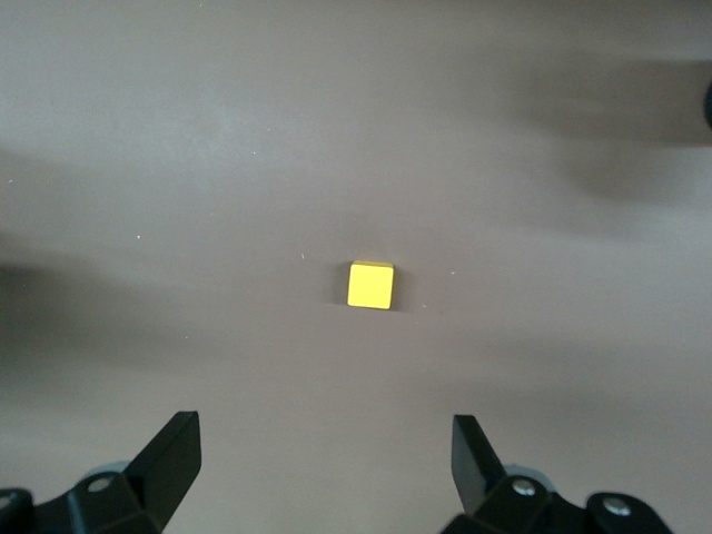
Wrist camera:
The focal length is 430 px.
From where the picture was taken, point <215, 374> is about 58 centimeters away.
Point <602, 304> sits 54 centimeters from the camera.
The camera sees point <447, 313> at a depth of 55 centimeters.
